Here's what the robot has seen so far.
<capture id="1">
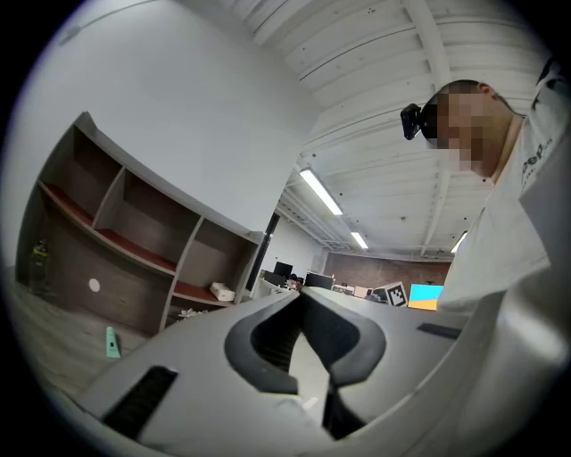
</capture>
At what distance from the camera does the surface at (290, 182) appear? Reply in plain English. Looking through the camera, the surface at (290, 182) is about 2.53 metres away.
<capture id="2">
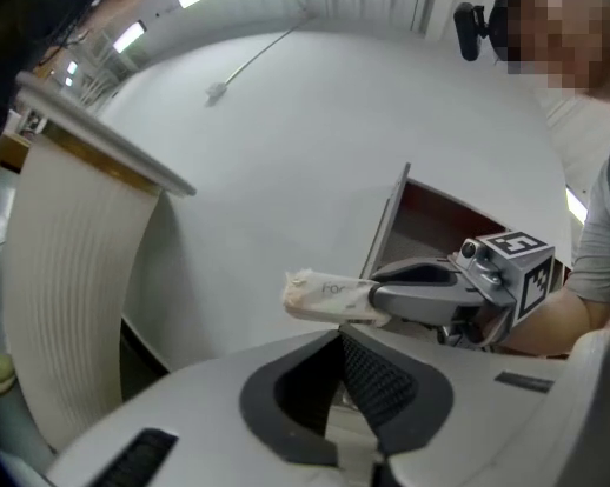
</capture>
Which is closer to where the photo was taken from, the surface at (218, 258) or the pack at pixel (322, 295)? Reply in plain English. The nearer to the camera, of the surface at (218, 258) and the pack at pixel (322, 295), is the pack at pixel (322, 295).
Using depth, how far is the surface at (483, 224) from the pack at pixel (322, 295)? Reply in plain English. The direct distance between the surface at (483, 224) and the pack at pixel (322, 295) works out to 0.47 metres.
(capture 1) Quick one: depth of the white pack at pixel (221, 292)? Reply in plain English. Along the camera's viewing axis, the white pack at pixel (221, 292) is 0.45 metres out.
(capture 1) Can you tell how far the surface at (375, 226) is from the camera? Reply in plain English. The surface at (375, 226) appears at a camera distance of 3.09 metres.
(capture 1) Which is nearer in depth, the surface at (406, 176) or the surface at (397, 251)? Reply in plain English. Weighing the surface at (406, 176) against the surface at (397, 251) for camera distance, the nearer is the surface at (406, 176).
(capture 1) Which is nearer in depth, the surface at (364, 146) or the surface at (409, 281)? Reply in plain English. Comparing how far the surface at (364, 146) and the surface at (409, 281) are from the camera, the nearer is the surface at (364, 146).
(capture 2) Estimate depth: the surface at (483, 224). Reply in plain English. The estimated depth of the surface at (483, 224) from the camera is 0.32 metres.
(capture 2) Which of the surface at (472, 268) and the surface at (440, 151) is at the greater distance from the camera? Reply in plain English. Given the surface at (472, 268) and the surface at (440, 151), the farther one from the lens is the surface at (440, 151).
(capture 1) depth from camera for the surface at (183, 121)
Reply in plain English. As far as I can tell, the surface at (183, 121) is 0.41 metres from the camera.
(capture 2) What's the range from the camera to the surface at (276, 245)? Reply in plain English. Along the camera's viewing axis, the surface at (276, 245) is 0.52 metres out.
